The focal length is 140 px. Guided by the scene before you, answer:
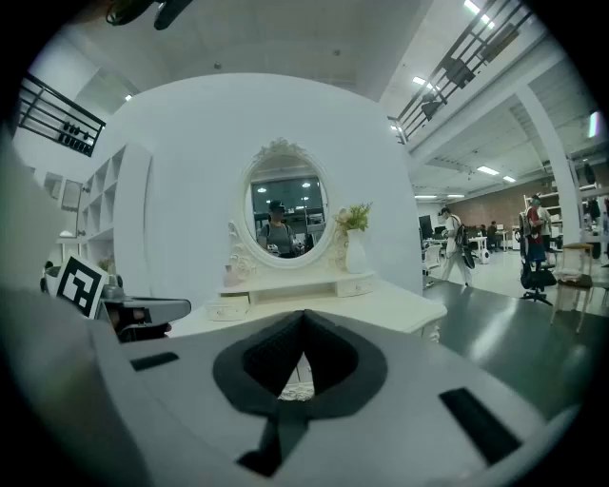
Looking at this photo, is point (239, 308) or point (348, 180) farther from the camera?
point (348, 180)

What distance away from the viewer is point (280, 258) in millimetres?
715

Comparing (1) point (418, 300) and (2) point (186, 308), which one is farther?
(1) point (418, 300)

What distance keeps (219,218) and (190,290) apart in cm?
48.5

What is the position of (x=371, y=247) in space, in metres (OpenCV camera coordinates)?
(0.372, 0.033, 0.740)

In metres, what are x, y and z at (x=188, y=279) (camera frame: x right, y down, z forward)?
(-0.703, 0.230, 0.727)

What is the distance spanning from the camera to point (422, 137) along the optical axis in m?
1.966

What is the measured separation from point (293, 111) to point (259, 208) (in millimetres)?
688

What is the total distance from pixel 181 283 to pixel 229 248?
1.408 feet

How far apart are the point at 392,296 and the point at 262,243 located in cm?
66.0

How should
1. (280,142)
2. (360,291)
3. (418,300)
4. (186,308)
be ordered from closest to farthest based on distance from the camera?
1. (186,308)
2. (418,300)
3. (360,291)
4. (280,142)

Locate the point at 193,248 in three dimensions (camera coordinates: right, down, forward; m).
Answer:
(-0.659, 0.042, 0.736)

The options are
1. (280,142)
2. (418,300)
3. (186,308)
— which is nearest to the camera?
(186,308)

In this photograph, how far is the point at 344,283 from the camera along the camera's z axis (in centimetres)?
59.1

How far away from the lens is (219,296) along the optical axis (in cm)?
59.7

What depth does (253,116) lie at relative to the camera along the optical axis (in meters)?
0.735

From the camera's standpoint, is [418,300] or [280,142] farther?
[280,142]

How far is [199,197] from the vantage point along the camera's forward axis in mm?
744

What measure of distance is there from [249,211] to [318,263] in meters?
0.458

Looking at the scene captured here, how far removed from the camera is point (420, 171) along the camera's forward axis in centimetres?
230.4

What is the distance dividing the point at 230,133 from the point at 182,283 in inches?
39.65

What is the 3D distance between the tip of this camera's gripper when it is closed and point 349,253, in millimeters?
579

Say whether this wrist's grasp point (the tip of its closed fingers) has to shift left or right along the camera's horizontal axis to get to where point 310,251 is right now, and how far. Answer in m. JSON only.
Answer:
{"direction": "right", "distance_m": 0.042}

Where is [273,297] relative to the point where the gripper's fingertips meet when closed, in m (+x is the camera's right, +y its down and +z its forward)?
(-0.144, 0.226, 0.578)

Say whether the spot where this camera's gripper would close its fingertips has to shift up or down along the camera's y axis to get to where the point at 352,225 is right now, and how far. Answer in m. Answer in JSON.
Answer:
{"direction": "up", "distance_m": 0.123}

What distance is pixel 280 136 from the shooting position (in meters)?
0.737

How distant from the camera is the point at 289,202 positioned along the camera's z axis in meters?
0.765
